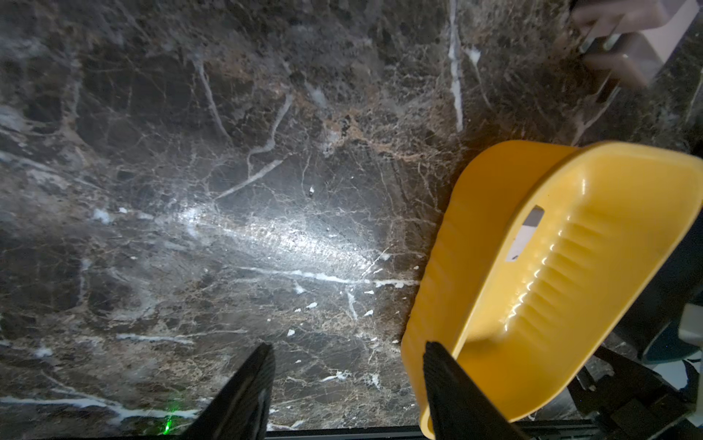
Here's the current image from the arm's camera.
The lateral correction needed for the yellow tray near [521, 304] is to the right.
Depth-wise, along the approach, the yellow tray lies in front of the fingers by thirteen centimetres.
